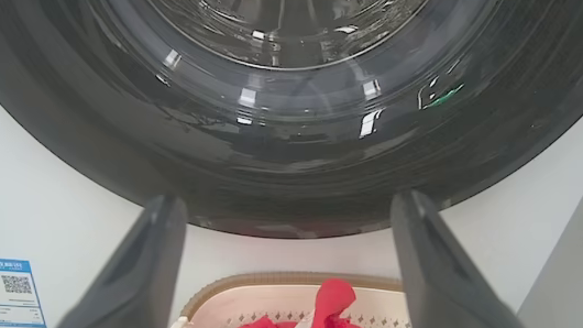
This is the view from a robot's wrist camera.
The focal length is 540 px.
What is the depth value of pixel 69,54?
approximately 39.4 centimetres

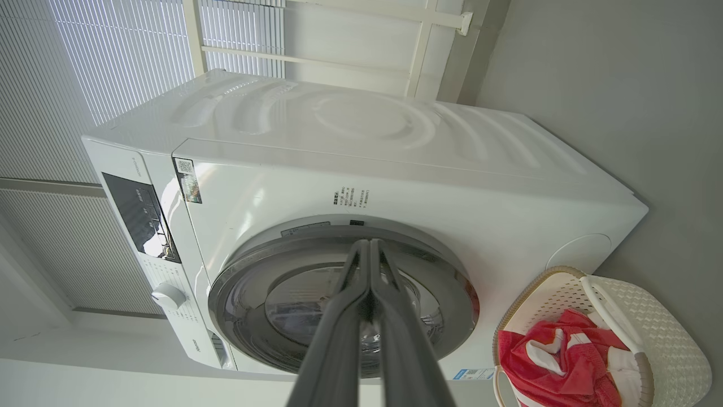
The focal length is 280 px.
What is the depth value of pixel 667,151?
approximately 40.6 centimetres

